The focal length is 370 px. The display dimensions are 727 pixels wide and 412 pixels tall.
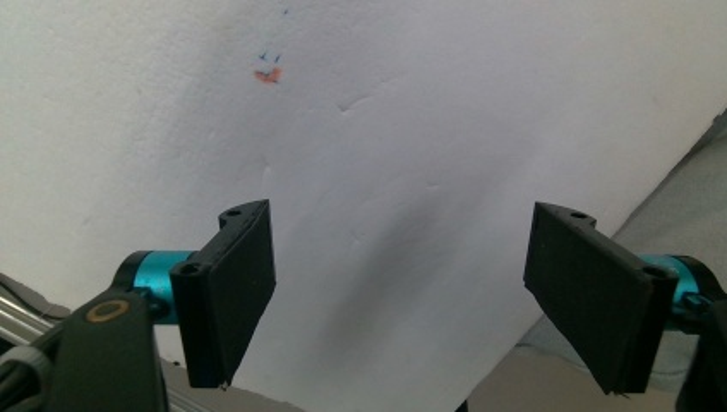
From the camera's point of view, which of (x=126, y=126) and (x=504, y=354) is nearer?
(x=126, y=126)

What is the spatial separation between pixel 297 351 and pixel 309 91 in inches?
4.23

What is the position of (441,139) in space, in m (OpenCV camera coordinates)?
(0.028, -0.024, 0.135)

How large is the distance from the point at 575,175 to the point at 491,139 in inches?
1.36

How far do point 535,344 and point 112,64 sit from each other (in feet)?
0.650

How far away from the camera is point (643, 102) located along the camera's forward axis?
130mm

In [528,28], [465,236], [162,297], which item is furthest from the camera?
[465,236]

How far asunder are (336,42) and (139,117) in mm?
78

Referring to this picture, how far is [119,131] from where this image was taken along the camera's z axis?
13.8 cm

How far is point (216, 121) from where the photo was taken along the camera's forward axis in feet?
0.447

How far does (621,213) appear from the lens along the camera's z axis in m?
0.140

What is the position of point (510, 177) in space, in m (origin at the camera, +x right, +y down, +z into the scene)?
(0.054, -0.011, 0.138)

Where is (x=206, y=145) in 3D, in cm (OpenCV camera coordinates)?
(-5.9, -2.3, 13.9)

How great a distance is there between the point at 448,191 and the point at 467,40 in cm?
5.3

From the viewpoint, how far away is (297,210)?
0.473 feet

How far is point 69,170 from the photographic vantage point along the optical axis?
0.468ft

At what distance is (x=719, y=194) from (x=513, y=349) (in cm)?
9.8

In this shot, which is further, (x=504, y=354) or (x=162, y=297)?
(x=504, y=354)

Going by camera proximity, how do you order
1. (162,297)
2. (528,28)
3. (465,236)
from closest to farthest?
(162,297) → (528,28) → (465,236)

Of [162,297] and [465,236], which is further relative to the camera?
[465,236]

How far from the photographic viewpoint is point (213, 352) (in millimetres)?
70

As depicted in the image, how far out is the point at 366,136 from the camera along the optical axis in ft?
0.446

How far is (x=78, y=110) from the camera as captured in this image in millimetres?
137
